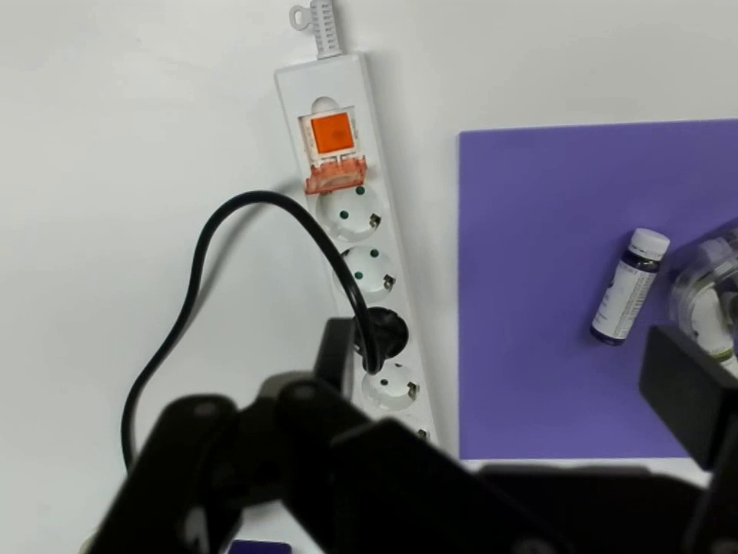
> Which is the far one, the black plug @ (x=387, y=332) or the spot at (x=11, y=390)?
spot at (x=11, y=390)
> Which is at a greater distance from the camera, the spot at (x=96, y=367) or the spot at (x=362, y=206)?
spot at (x=96, y=367)
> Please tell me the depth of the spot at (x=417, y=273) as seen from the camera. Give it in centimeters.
39.1
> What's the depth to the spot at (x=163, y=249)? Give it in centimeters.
39.8
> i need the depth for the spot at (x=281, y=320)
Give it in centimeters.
41.4
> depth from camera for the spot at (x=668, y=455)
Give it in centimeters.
43.2
